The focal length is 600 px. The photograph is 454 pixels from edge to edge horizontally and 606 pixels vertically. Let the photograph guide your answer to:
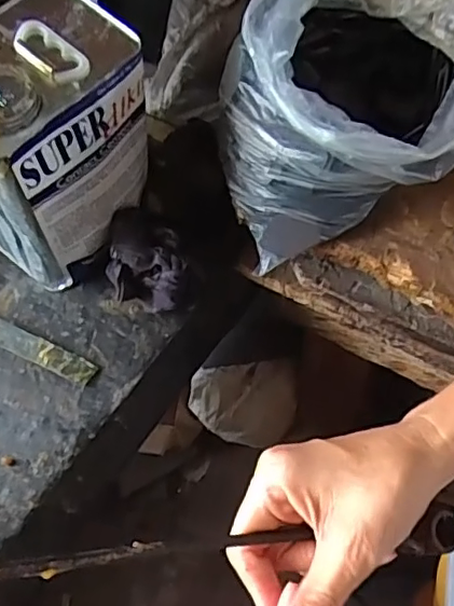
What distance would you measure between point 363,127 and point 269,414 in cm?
67.0

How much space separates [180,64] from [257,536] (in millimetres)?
704

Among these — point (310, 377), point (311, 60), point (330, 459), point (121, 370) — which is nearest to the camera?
point (330, 459)

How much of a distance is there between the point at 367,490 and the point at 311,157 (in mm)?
288

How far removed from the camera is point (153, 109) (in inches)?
32.90

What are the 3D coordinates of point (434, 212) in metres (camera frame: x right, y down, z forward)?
(0.200, -0.087, 0.578)

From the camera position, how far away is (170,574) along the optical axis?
121.7 centimetres

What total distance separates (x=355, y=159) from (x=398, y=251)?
13.3 cm

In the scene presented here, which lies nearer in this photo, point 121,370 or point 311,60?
point 311,60

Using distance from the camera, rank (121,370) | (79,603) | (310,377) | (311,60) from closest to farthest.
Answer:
(311,60) < (121,370) < (310,377) < (79,603)

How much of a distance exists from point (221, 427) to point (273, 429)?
98 millimetres

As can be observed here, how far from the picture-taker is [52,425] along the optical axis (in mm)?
576

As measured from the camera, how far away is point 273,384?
100.6 cm

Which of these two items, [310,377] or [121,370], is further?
[310,377]

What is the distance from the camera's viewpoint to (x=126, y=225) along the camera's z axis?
589mm

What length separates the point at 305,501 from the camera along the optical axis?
0.913 ft

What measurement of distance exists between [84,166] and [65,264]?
0.123 meters

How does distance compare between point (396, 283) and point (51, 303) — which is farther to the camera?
point (51, 303)

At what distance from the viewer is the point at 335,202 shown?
1.750 ft

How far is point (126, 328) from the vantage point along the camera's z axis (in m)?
0.626

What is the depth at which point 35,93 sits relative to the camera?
45.7 centimetres

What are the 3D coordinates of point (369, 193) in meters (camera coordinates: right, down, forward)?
(0.126, -0.096, 0.530)

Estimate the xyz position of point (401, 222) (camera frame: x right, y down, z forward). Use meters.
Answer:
(0.167, -0.077, 0.573)
